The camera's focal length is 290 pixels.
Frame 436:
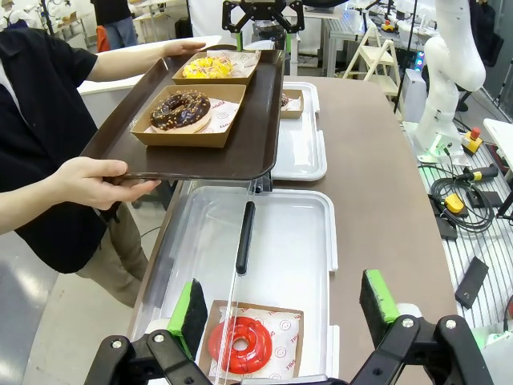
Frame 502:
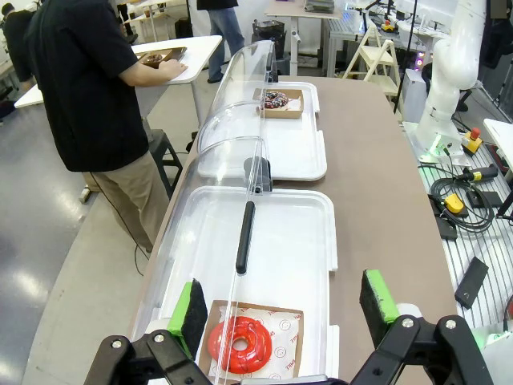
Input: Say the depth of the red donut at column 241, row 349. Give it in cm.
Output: 39.5 cm
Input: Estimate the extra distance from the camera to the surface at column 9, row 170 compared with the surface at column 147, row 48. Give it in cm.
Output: 73.6 cm
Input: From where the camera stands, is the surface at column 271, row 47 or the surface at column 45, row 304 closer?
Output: the surface at column 271, row 47
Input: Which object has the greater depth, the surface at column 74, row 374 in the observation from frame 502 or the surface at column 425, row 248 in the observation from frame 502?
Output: the surface at column 74, row 374 in the observation from frame 502
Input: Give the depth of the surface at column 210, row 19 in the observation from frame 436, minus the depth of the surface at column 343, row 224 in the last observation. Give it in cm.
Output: 198.1 cm
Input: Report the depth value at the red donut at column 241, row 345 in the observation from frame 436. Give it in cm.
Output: 39.9 cm
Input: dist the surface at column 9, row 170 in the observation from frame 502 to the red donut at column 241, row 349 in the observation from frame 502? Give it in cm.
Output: 305.6 cm
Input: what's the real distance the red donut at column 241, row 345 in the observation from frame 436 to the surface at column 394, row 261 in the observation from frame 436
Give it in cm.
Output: 32.0 cm
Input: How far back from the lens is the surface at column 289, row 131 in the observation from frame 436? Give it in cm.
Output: 75.8 cm
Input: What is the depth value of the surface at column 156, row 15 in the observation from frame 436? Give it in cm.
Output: 308.5 cm
